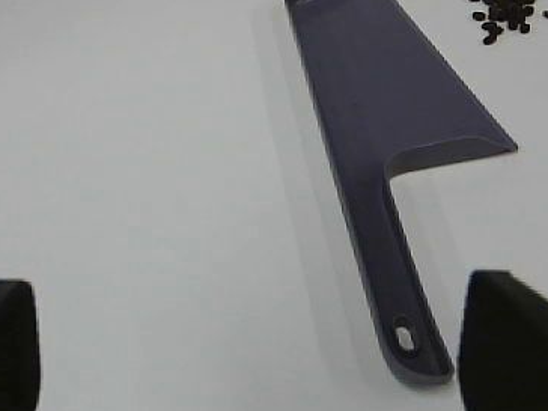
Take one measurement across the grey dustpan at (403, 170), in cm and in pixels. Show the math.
Real size ~ 11.1 cm
Endpoints: (337, 189), (512, 140)
Size in pixels = sqrt((512 - 337)**2 + (189 - 140)**2) = 182 px
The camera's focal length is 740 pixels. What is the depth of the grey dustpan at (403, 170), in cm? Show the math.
Distance from the camera = focal length * real size / size in pixels = 740 * 11.1 / 182 = 45.1 cm
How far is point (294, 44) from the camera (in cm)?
53.1
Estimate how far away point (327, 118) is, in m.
0.476
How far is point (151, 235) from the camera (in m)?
0.438
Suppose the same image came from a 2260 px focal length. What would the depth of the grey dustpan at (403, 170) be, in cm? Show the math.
Distance from the camera = focal length * real size / size in pixels = 2260 * 11.1 / 182 = 137.8 cm
